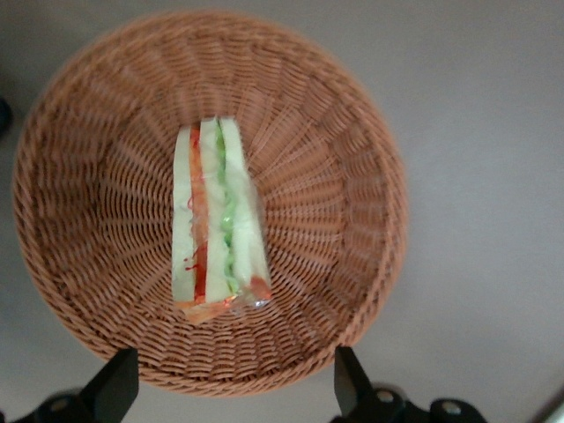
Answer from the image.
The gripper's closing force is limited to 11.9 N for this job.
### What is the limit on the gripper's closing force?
The closing force is limited to 11.9 N.

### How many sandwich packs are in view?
Just one

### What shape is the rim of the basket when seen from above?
Round

### How much distance separates the camera from the sandwich @ (218, 221)? (Unit: inches) Return JSON.
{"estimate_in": 8.1}

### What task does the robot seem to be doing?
It seems to be picking up or placing food in a container.

